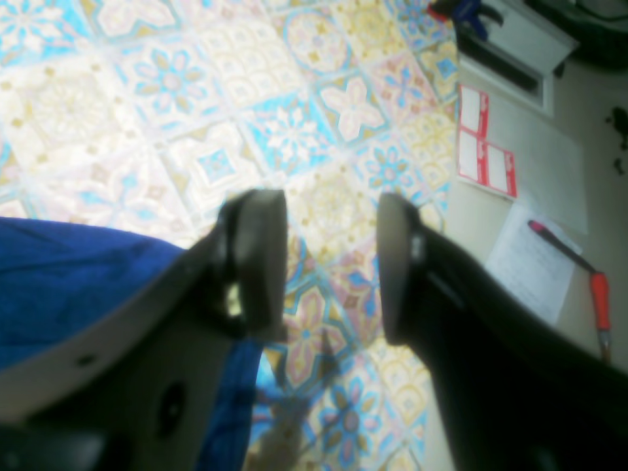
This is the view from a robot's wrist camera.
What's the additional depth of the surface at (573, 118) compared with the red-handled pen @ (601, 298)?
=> 0.104 m.
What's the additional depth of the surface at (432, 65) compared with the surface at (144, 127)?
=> 0.171 m.
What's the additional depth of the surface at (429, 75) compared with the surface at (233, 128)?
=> 0.131 m.
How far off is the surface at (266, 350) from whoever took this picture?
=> 0.312 m.
